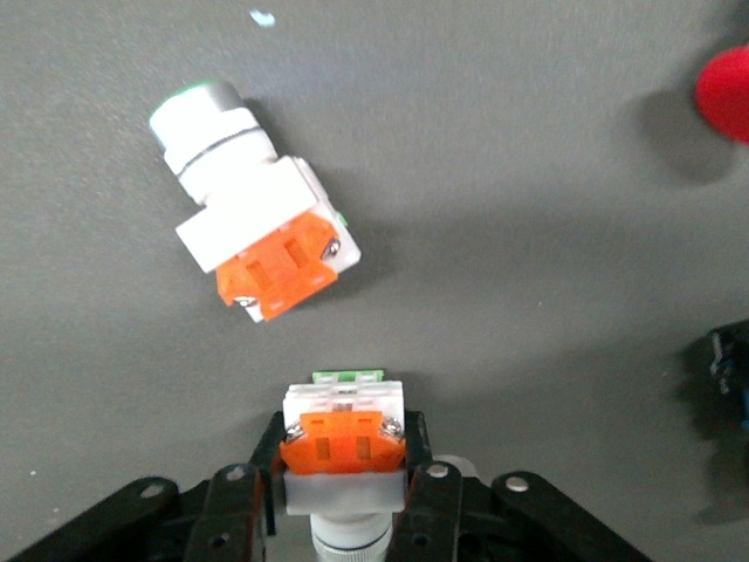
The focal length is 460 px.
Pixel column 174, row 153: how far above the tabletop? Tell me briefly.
Its height is 1 inch.
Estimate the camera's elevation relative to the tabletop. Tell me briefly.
The camera is at 6 inches.
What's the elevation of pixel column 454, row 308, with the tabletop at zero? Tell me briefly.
Its height is 0 inches.
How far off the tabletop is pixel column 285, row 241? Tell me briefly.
Its height is 1 inch.
